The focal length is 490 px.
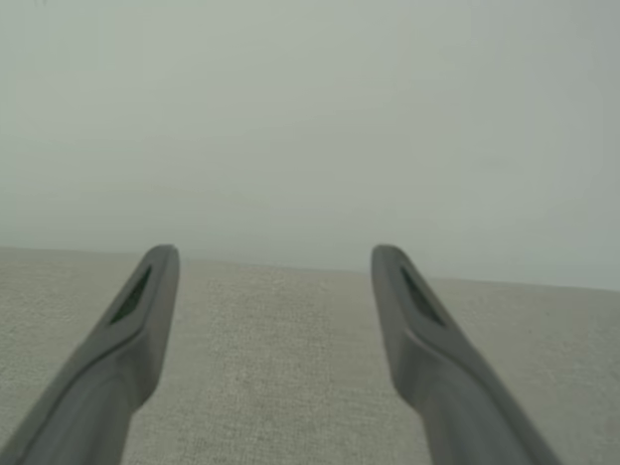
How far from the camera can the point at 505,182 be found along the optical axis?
1.981 feet

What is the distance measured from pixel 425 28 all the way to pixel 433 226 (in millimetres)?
235

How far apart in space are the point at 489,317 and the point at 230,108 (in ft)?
1.230

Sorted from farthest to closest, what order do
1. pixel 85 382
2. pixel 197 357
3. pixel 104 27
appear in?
pixel 104 27
pixel 197 357
pixel 85 382

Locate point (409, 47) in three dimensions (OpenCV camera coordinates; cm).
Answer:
(11.0, -20.6, 55.1)

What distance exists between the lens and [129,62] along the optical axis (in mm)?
577

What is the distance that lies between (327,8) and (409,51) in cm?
10.3

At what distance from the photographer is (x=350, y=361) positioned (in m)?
0.345

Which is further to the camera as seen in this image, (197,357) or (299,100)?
(299,100)

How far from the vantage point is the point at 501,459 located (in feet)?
0.223

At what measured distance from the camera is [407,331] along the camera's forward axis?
0.087 metres

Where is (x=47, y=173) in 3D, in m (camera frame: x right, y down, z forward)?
(-0.364, -0.082, 0.646)

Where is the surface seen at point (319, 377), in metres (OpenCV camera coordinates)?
(0.006, 0.097, 0.326)

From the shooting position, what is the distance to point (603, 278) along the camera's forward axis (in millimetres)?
643

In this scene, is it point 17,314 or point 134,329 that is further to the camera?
point 17,314

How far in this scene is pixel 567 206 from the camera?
2.003ft

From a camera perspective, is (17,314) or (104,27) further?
(104,27)

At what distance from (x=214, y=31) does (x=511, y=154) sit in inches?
14.76

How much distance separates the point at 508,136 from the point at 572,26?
12.8 cm

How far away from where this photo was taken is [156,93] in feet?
1.935

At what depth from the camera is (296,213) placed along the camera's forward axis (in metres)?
0.639

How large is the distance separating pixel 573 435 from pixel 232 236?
1.522ft

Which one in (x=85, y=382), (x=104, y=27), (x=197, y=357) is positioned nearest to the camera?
(x=85, y=382)
